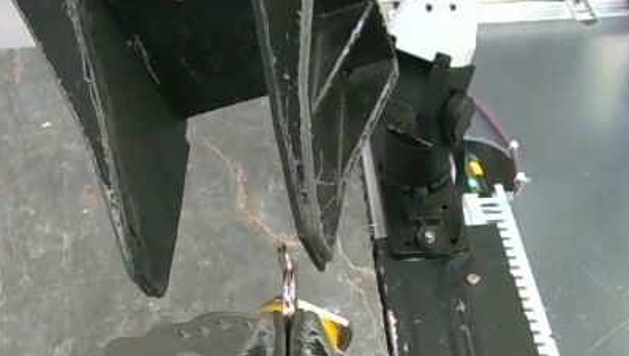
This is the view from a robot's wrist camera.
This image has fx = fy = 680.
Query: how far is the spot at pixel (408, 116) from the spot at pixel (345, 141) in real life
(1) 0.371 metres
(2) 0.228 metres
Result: (1)
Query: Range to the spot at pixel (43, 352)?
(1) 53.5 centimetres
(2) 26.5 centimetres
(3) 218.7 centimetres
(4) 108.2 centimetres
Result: (1)
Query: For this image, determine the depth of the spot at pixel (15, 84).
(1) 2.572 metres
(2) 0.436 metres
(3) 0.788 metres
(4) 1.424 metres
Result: (3)
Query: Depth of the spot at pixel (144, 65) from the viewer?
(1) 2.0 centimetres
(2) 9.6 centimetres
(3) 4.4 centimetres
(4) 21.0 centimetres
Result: (4)
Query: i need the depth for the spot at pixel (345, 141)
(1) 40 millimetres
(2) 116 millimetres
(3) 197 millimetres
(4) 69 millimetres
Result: (3)
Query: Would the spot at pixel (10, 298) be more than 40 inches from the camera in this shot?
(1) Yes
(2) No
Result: (2)
